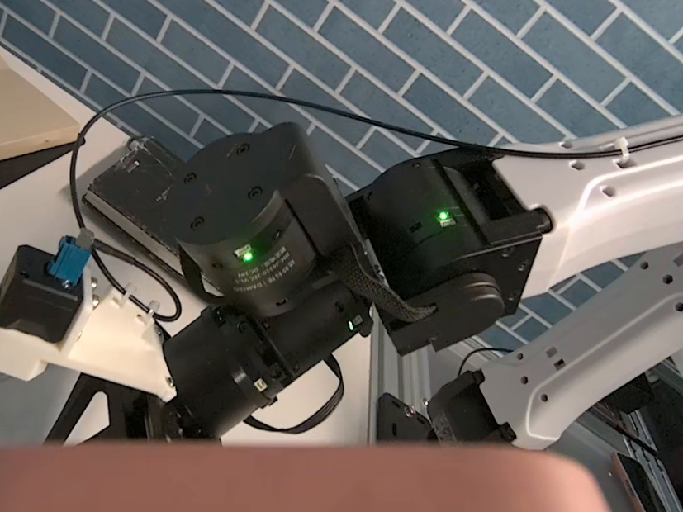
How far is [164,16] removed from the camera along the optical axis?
0.62m

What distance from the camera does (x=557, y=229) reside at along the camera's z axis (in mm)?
272

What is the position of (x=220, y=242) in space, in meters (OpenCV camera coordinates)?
(-0.048, -0.005, 0.211)

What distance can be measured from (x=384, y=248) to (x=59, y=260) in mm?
158

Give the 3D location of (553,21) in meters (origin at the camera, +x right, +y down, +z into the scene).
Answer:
(0.221, -0.235, 0.617)

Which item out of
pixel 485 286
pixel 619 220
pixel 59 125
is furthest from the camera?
pixel 59 125

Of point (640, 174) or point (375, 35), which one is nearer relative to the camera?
point (640, 174)

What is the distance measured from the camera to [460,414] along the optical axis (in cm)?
50.4

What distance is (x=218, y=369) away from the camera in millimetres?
273

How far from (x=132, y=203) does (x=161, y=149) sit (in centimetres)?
10.9

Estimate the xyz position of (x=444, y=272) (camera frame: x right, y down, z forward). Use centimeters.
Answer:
(4.5, 0.6, 26.5)

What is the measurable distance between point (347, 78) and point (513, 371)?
0.36 meters

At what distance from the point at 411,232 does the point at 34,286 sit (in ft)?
0.57

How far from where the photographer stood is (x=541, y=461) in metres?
0.07

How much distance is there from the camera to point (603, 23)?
617 mm

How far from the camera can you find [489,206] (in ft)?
0.92

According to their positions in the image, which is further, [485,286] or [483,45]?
[483,45]

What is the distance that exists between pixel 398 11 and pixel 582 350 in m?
0.38

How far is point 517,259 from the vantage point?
0.27 m

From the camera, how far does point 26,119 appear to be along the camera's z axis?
1.675 ft

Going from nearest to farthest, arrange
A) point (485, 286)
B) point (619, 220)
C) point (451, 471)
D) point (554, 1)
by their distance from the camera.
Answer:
point (451, 471)
point (485, 286)
point (619, 220)
point (554, 1)

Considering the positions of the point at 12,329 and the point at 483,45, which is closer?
the point at 12,329

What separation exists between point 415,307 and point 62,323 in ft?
0.53
